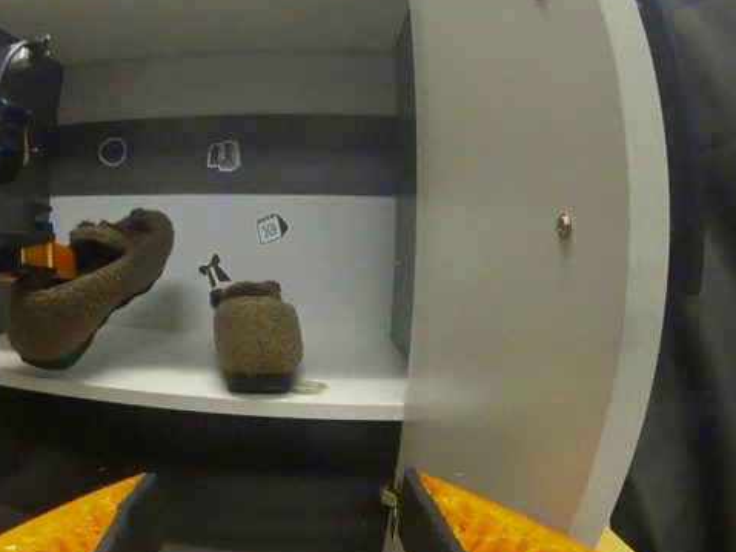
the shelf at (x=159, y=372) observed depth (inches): 16
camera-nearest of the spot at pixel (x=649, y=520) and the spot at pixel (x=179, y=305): spot at pixel (x=179, y=305)
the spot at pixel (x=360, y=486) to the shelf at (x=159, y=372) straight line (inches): 11
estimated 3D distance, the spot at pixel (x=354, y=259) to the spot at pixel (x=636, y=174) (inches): 21
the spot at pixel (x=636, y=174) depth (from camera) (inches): 4
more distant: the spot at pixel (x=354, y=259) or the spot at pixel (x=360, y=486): spot at pixel (x=354, y=259)
